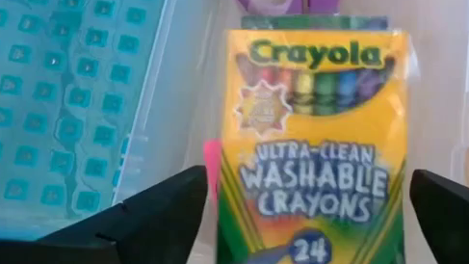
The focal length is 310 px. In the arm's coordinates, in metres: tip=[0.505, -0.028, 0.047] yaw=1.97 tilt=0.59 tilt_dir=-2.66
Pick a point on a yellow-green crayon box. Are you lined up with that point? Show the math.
Yellow-green crayon box: at (311, 232)
Spot straight below the gripper: (309, 185)
Offset right in the image ≈ 0.001 m
Offset up in the image ≈ -0.017 m
Image right, in the arm's axes = (cos(yaw), sin(yaw)) = (cos(1.97), sin(1.97)) = (-0.389, 0.921)
Image up, in the arm's axes = (-sin(yaw), cos(yaw)) = (-0.921, -0.389)
Move = offset right × image right + offset up × image up = 0.001 × (-0.389, 0.921) + (-0.017) × (-0.921, -0.389) = (0.015, 0.008) m
Goal = tip + move = (0.505, -0.028) + (0.015, 0.008) = (0.520, -0.020) m
Distance to move = √(0.015² + 0.008²) = 0.017 m
Lined up (within 0.02 m)? 0.017 < 0.02, so yes
